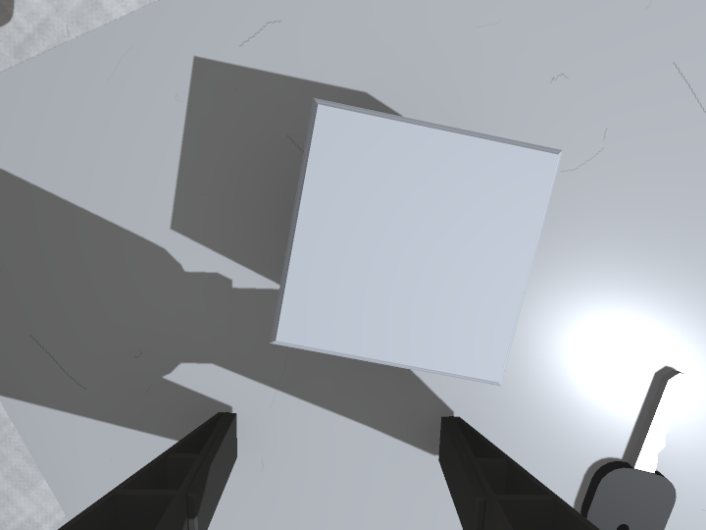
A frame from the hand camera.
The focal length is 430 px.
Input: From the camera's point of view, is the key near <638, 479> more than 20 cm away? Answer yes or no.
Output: no
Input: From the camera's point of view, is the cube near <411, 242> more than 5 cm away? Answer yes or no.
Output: yes
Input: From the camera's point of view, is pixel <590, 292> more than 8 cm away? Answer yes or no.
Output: yes
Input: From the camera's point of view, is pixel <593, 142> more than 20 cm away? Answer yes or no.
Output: no
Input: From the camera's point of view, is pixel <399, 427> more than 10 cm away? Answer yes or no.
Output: yes
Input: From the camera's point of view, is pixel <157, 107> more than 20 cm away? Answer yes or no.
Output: no
